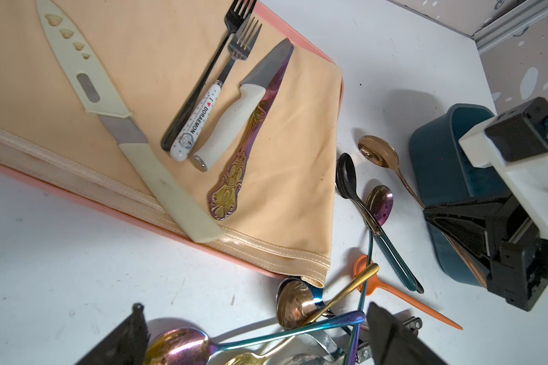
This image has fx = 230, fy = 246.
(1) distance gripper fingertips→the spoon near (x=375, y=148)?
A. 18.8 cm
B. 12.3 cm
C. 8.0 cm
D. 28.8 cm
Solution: D
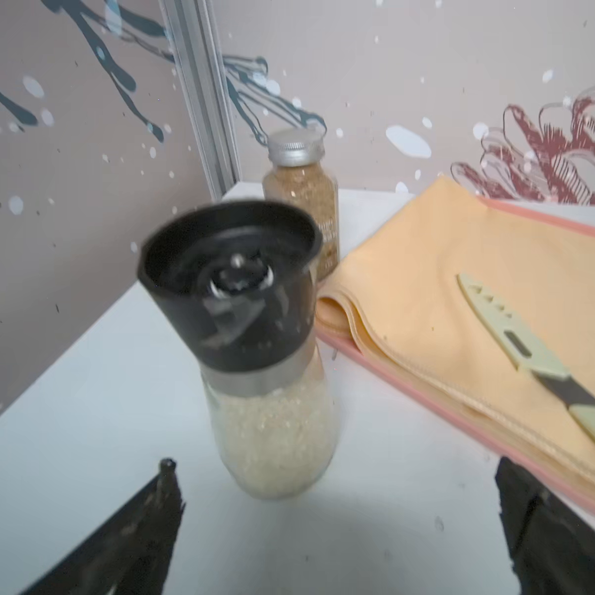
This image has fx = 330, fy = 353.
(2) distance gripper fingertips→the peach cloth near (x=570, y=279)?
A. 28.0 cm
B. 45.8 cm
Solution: A
